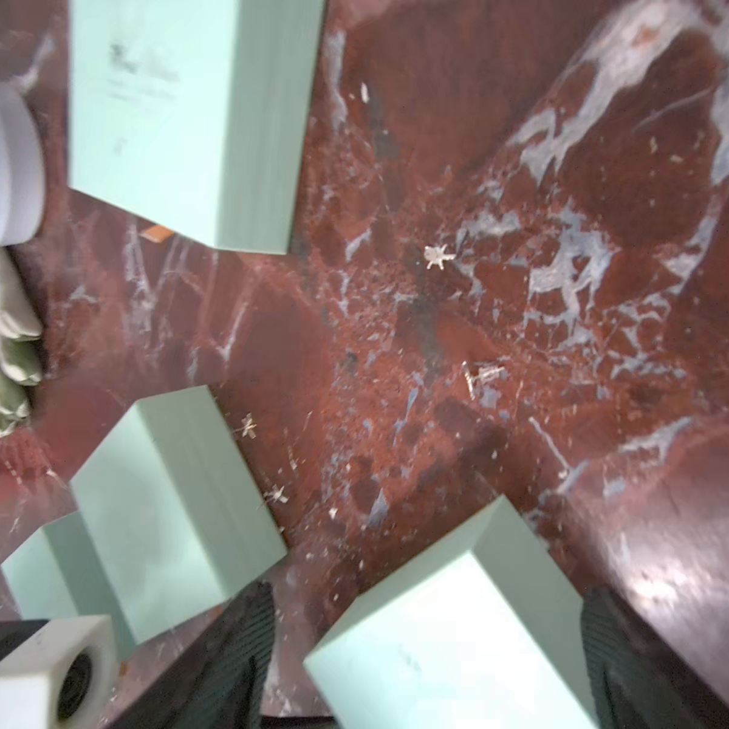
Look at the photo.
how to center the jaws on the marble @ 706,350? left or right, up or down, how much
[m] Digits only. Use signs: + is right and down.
[+0.078, -0.040]

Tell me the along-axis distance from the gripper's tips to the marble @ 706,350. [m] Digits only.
0.042

